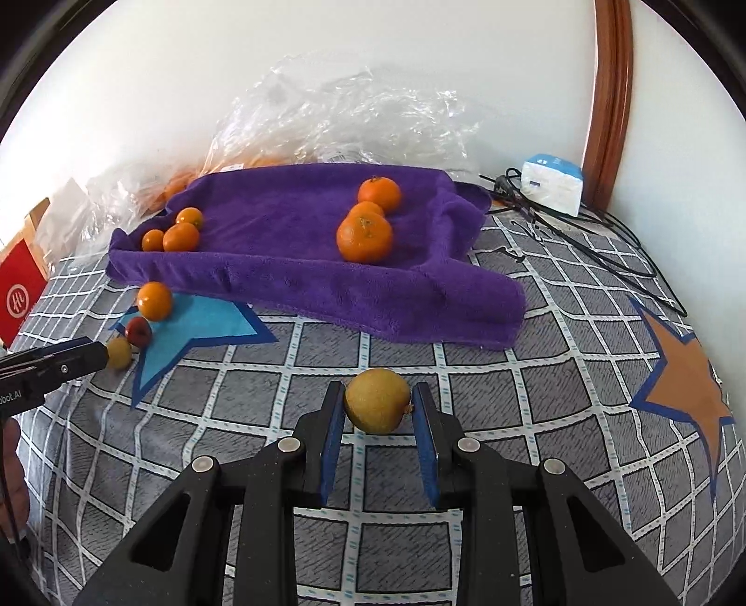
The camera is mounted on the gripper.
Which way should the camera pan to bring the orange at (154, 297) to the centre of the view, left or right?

left

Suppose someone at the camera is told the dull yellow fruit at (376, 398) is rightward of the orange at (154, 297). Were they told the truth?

yes

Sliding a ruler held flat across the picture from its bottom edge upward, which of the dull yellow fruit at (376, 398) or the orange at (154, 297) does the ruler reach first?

the dull yellow fruit

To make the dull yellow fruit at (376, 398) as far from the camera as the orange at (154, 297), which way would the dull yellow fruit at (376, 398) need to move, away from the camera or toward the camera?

away from the camera

